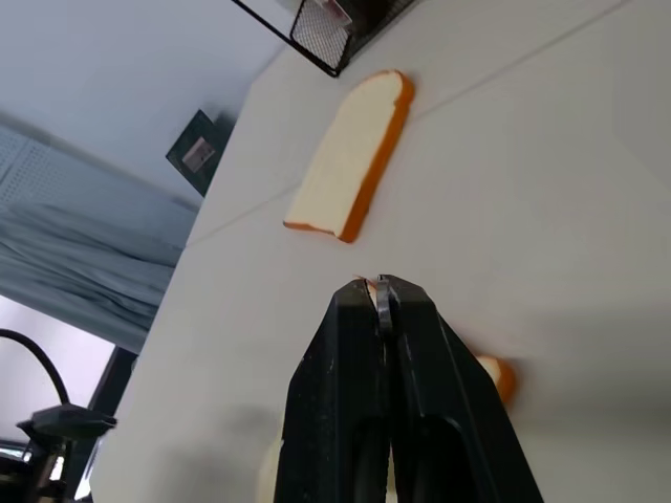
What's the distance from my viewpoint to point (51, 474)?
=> 10.2 in
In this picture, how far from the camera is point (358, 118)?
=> 12.9 in
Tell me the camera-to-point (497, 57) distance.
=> 9.3 in
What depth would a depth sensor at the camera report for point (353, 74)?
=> 16.4 in
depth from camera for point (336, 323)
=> 3.0 in
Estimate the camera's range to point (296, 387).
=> 2.7 in
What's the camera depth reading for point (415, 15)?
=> 14.0 in
